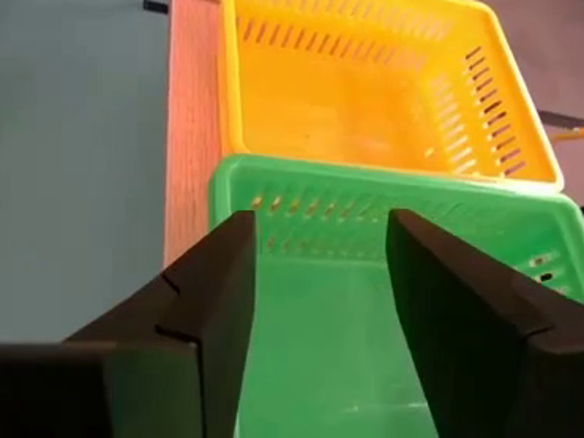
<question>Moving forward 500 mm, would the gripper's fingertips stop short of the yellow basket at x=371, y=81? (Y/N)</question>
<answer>N.</answer>
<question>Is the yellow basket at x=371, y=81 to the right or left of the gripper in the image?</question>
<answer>Right.</answer>
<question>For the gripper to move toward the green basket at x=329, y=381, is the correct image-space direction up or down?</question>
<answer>Down.</answer>
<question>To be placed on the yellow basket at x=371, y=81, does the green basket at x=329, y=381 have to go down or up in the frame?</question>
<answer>Up.</answer>
